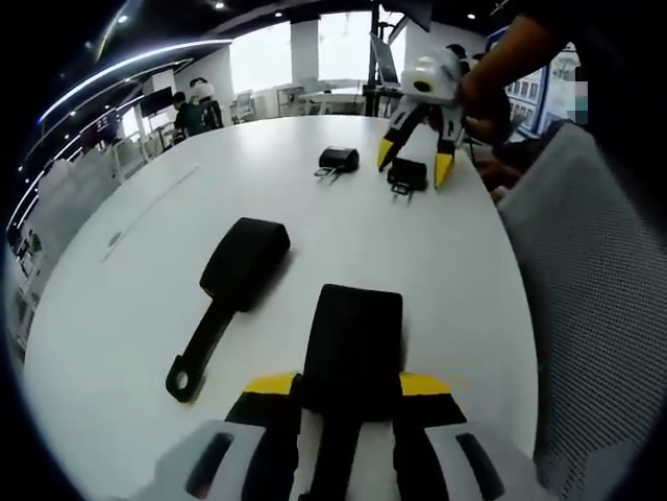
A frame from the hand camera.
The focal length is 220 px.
Question: What's the distance from my viewpoint to the surface at (232, 362) in centimetres? Number only.
Answer: 12.4

Question: Estimate the camera's range to the surface at (482, 304). Use centimetres. Number only.
Answer: 15.2

Question: Along the viewing direction, how far away is the surface at (459, 110) in centimetres? Number only.
Answer: 21.5

Question: What distance is the surface at (204, 377) from the camera at in centimetres? Number only.
Answer: 11.5

